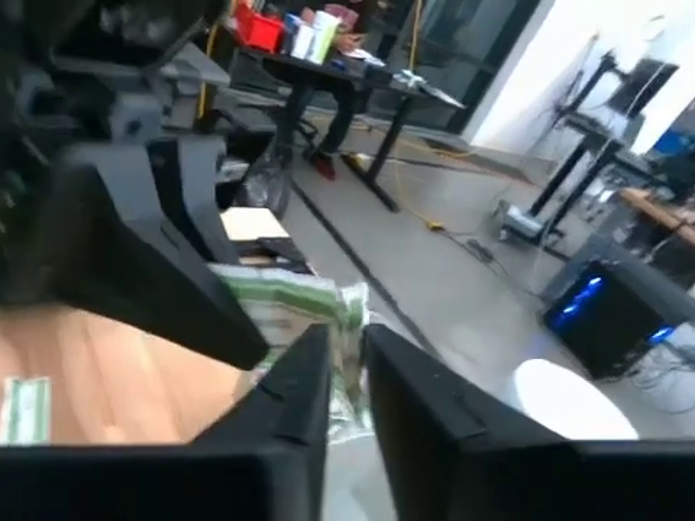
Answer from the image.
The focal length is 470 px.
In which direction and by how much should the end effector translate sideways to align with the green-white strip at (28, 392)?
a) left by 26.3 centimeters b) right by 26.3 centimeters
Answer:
a)
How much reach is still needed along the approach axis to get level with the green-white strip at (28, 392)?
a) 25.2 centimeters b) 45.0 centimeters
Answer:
a)
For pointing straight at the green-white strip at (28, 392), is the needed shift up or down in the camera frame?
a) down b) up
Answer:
a)
